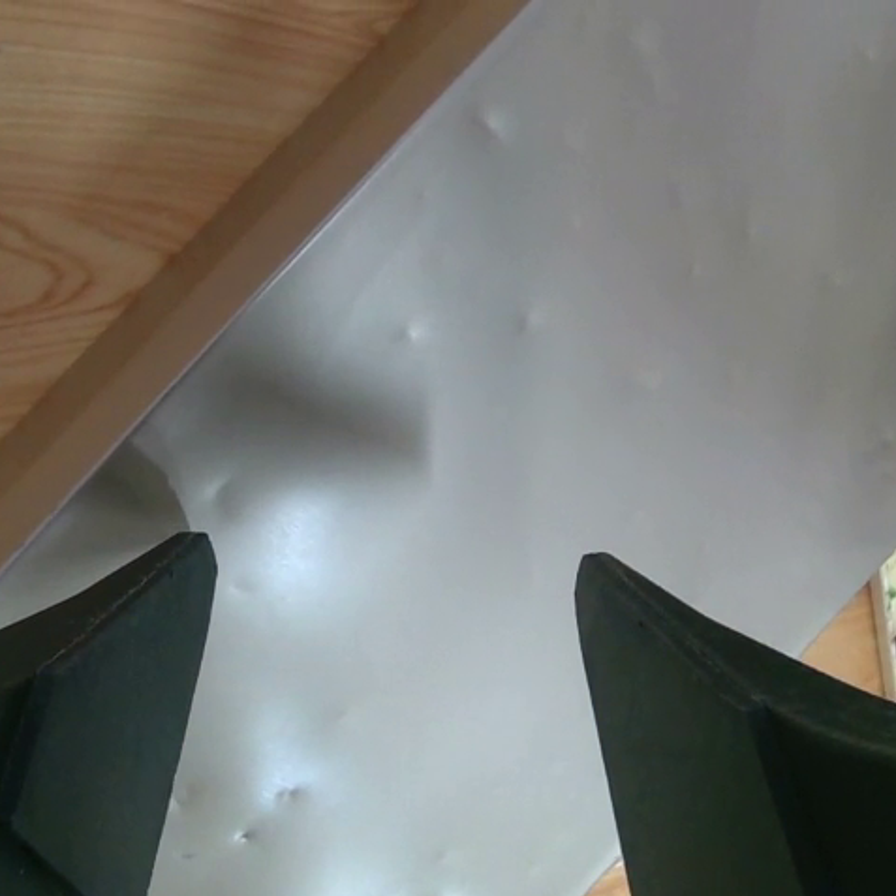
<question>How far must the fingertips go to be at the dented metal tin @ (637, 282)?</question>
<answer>My estimate: 8.4 cm.</answer>
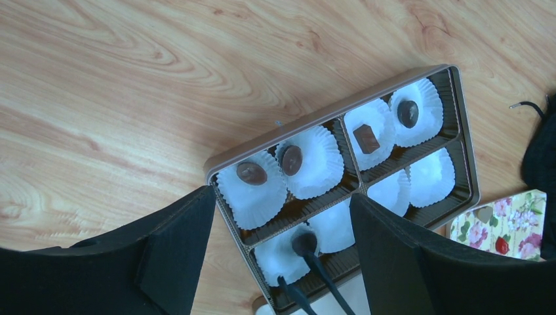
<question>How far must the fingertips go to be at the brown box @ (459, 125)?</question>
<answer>My estimate: 31.7 cm.</answer>
